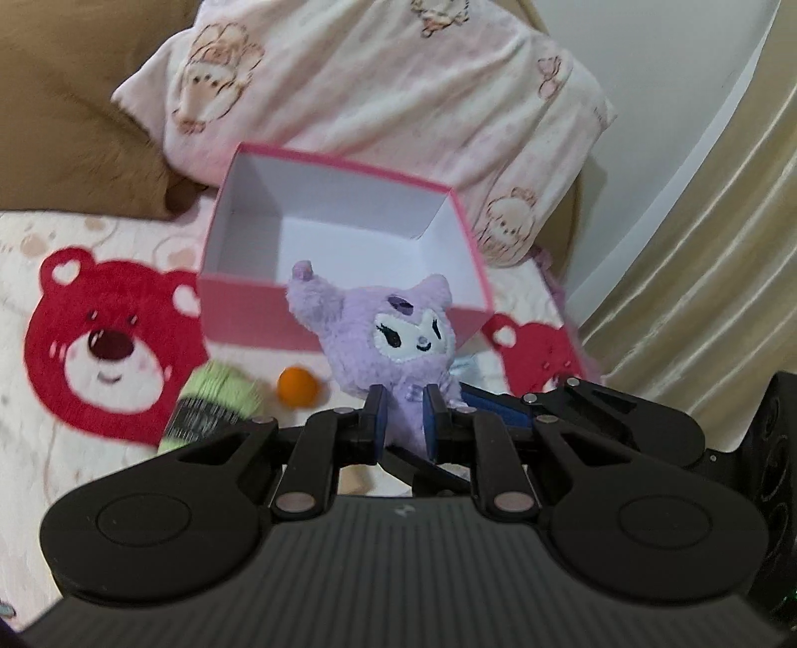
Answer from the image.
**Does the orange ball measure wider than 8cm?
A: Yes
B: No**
B

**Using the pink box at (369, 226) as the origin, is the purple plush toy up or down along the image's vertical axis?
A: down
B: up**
A

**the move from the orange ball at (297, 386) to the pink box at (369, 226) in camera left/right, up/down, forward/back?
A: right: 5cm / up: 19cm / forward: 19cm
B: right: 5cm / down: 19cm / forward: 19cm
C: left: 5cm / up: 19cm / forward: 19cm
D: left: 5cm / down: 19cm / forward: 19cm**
A

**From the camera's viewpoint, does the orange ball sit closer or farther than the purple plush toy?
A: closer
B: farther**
B

